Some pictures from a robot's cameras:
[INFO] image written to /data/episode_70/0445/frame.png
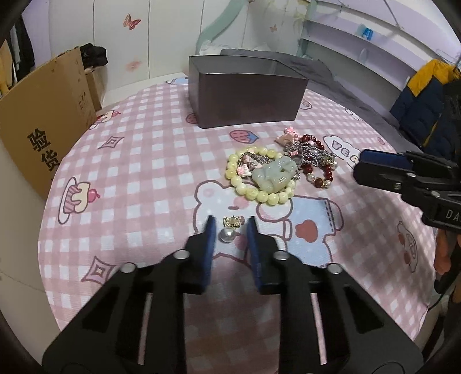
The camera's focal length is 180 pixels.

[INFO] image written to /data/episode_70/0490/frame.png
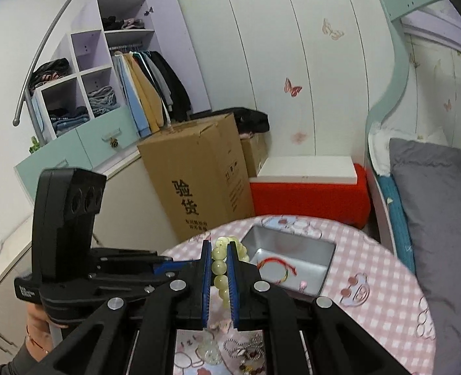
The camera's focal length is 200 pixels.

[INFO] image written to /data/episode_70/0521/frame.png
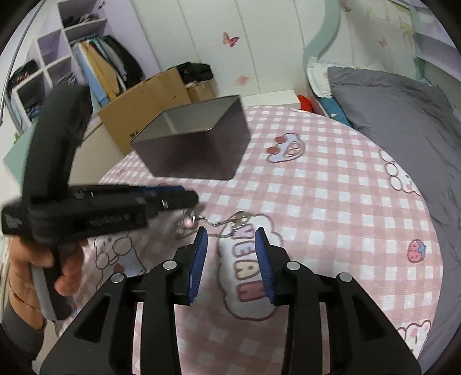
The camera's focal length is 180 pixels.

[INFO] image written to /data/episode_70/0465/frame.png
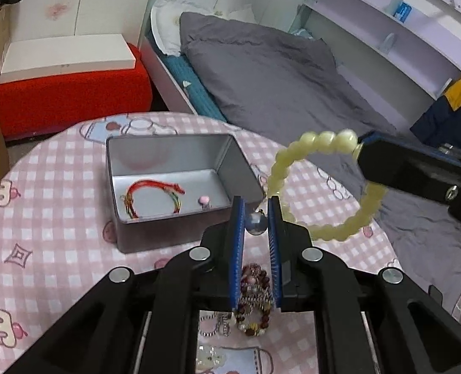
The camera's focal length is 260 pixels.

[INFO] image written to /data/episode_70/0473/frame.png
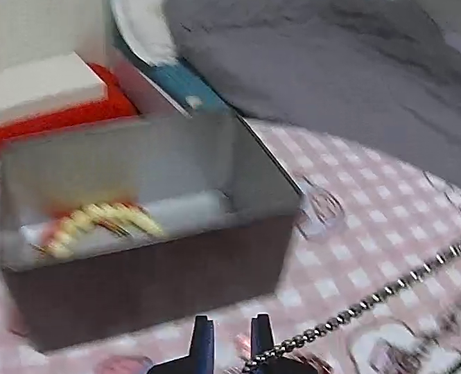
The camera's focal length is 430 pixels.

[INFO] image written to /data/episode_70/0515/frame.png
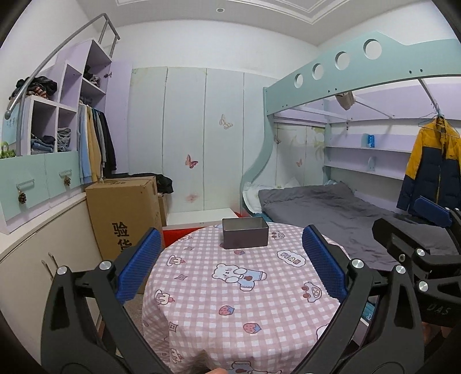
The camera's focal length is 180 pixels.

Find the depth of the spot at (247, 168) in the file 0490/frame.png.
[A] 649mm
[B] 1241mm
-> B
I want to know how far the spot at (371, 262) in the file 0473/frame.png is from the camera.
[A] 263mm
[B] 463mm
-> A
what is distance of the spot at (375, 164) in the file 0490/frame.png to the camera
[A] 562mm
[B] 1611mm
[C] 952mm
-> C
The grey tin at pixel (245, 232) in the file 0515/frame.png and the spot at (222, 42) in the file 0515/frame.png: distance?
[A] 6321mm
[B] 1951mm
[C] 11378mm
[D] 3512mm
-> B
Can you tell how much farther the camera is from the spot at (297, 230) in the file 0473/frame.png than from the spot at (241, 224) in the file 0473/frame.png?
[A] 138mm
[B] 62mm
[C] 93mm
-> C
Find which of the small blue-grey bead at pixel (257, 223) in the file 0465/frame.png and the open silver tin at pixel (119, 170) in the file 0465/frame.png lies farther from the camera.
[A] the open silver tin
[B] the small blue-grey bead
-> A
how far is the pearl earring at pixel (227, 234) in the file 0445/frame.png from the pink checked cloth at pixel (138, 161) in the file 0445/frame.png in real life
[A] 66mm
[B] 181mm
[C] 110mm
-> C
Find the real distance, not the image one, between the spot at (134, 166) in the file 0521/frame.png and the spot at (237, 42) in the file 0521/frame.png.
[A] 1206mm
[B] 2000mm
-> A
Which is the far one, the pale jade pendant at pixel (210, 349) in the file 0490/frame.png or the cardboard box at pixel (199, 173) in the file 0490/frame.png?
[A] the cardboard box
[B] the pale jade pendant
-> A
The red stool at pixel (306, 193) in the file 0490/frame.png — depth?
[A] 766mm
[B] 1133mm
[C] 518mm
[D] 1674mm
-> B
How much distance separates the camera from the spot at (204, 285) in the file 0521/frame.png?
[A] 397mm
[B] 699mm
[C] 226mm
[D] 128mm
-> D
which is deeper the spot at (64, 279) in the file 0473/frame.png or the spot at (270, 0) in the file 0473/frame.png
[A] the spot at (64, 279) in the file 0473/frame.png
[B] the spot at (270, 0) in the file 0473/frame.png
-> B
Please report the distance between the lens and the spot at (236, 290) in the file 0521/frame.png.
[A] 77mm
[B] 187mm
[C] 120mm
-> C
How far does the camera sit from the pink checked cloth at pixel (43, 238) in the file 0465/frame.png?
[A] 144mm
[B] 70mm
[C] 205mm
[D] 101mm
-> C
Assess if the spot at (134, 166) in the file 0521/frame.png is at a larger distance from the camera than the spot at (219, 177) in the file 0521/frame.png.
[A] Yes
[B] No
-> A
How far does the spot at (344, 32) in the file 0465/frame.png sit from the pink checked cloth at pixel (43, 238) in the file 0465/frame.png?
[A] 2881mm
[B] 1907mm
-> B
